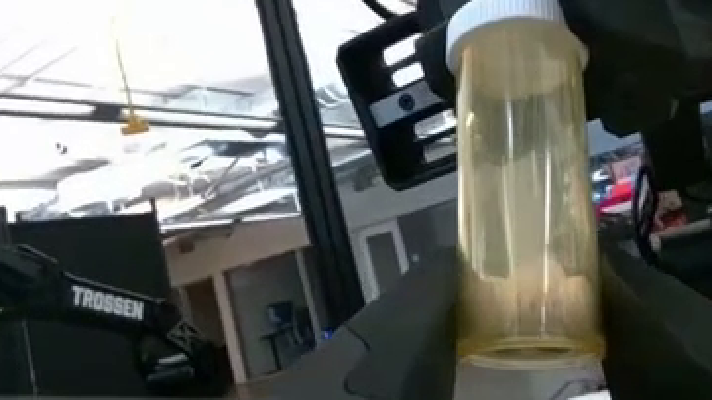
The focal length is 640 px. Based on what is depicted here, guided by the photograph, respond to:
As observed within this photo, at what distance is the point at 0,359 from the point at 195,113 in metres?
2.346

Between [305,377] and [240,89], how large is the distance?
454.7 centimetres

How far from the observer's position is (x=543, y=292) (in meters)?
0.091

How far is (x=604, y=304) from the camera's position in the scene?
0.301ft

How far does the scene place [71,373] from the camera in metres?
2.151

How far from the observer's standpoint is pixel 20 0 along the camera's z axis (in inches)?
125.17

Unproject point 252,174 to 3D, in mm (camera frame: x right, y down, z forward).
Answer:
(-819, -219, 5429)

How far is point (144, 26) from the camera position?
358.4 cm

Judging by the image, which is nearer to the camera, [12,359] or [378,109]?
[378,109]

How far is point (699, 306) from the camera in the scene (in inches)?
2.90

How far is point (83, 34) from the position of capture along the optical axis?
11.505ft

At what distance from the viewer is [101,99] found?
3.890 meters

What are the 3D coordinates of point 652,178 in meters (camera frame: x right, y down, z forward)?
(0.223, -0.016, 0.451)

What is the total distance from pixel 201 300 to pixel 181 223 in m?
0.631

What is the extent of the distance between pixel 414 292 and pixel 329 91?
4.664 m

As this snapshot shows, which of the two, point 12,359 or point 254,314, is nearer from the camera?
point 12,359

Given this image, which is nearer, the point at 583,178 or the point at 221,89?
the point at 583,178
